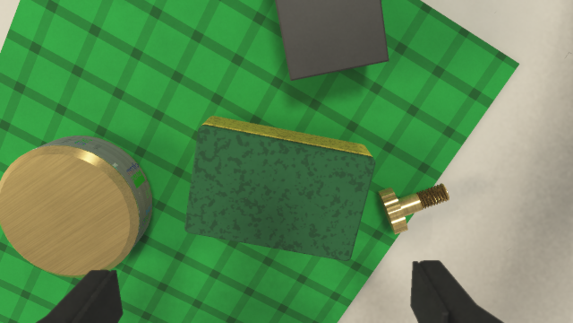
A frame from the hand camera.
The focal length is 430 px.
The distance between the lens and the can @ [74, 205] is 25.3 cm.
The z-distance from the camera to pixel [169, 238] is 29.6 cm.
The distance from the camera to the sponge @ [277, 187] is 24.9 cm.
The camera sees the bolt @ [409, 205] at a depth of 26.7 cm.
